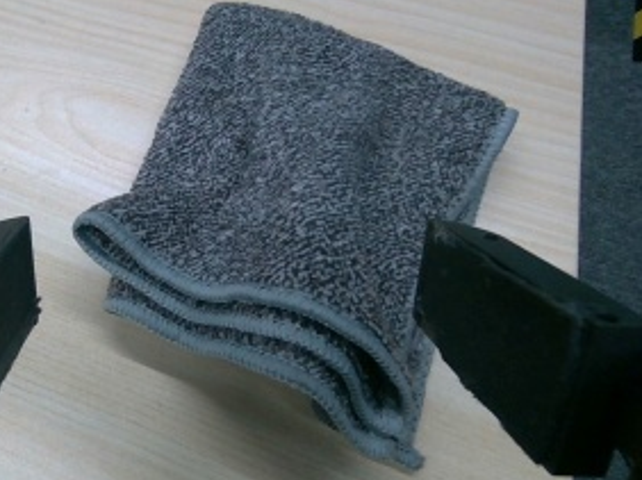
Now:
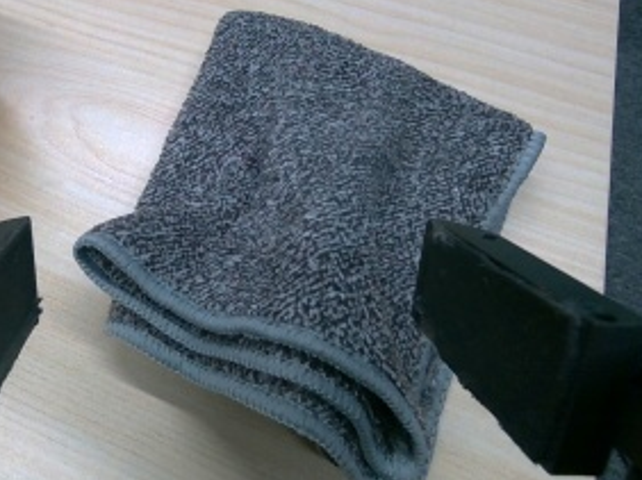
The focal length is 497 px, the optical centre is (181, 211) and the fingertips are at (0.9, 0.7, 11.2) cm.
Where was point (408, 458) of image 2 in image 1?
[397, 412]
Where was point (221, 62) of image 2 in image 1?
[209, 51]
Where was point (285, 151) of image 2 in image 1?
[272, 130]
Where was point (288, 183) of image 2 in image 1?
[275, 160]
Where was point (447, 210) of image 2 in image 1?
[427, 183]
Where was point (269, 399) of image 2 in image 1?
[263, 358]
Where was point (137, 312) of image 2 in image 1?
[135, 287]
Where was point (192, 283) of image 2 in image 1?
[187, 257]
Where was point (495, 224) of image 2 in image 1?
[473, 196]
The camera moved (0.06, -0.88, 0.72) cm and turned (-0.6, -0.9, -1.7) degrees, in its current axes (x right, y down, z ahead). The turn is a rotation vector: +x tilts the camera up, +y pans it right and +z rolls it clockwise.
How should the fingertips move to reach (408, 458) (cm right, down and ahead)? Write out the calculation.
In image 1: (397, 412)
Lens distortion: small
With the camera's turn undone = (397, 412) rotated by (0.6, 0.9, 1.7) degrees = (399, 414)
Shift in y = 414 − 458 = -44 px
Pixels from centre = 414 − 211 = 203 px
Depth = (focal length × move down − pixels from centre × move ahead) ÷ shift = (497 × (-0.88) − 203 × 0.72) ÷ (-44) = (-437.36 − 146.16) ÷ (-44) = -583.52 ÷ (-44) = 13.3 cm
Right of the camera ≈ 6.1 cm
Down from the camera ≈ 6.8 cm
From the fingertips = (right, down, depth) − fingertips = (6.1, 6.8, 13.3) − (0.9, 0.7, 11.2) = (5.2, 6.1, 2.1) cm
Between the fingers? no
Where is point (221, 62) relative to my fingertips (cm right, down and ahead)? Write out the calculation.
In image 1: (209, 51)
Lens distortion: small
With the camera's turn undone = (209, 51) rotated by (0.6, 0.9, 1.7) degrees = (222, 46)
Shift in y = 46 − 62 = -16 px
Pixels from centre = 46 − 211 = -165 px
Depth = (focal length × move down − pixels from centre × move ahead) ÷ shift = (497 × (-0.88) − (-165) × 0.72) ÷ (-16) = (-437.36 − (-118.8)) ÷ (-16) = -318.56 ÷ (-16) = 19.9 cm
Right of the camera = (x − centre x) × depth ÷ focal length = (221 − 181) × 19.9 ÷ 497 = 1.6 cm
Down from the camera = (y − centre y) × depth ÷ focal length = (62 − 211) × 19.9 ÷ 497 = -6.0 cm
From the fingertips = (right, down, depth) − fingertips = (1.6, -6.0, 19.9) − (0.9, 0.7, 11.2) = (0.7, -6.7, 8.7) cm
Between the fingers? no
